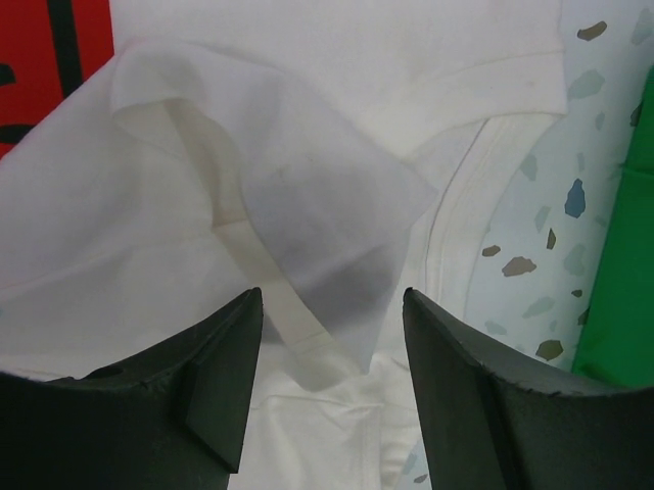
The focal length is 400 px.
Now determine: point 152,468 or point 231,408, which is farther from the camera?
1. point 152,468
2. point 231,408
2
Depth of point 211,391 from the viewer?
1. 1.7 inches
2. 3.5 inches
2
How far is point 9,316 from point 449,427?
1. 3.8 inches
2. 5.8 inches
2
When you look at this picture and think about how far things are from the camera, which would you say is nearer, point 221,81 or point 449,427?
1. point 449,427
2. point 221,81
1
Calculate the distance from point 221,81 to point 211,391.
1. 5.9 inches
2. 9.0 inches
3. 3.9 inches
3
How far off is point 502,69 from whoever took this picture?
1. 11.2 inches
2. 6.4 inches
2
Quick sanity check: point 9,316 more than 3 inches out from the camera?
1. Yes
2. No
1
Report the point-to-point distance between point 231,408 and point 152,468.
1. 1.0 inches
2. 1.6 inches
2
